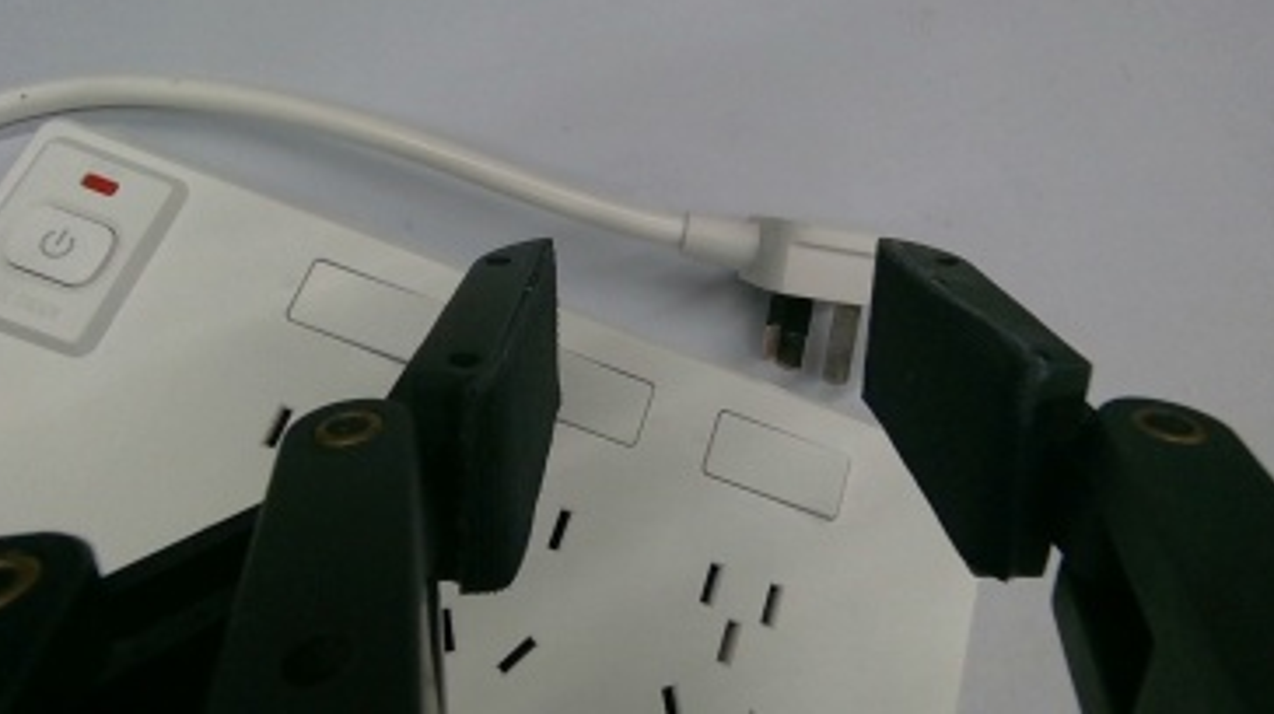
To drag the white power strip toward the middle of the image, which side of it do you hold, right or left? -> Right.
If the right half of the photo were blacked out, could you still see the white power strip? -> Yes.
